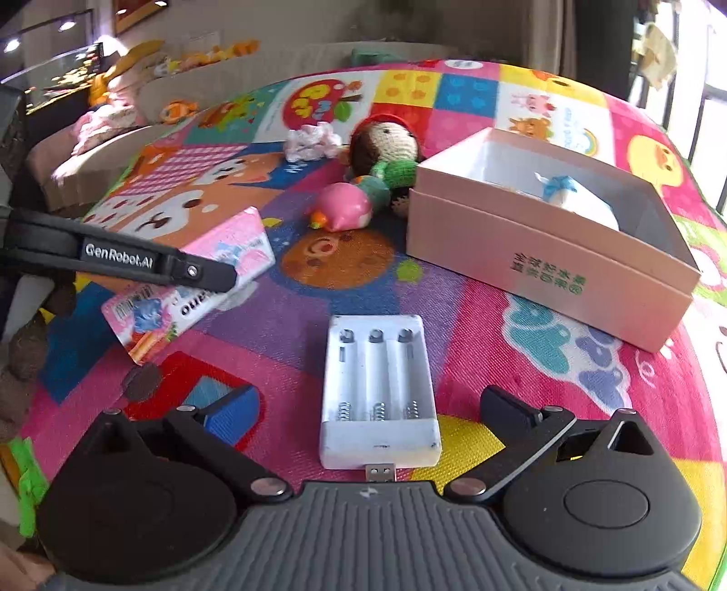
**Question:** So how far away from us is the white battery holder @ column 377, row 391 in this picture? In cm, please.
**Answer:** 13.5 centimeters.

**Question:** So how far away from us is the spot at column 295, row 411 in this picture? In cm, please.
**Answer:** 15.3 centimeters.

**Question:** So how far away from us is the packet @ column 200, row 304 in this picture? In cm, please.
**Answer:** 18.9 centimeters.

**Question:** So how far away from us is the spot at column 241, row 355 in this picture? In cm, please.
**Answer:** 17.7 centimeters.

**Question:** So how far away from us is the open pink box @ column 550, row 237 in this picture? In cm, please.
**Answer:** 17.0 centimeters.

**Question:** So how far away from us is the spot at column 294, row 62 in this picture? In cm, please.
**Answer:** 108.9 centimeters.

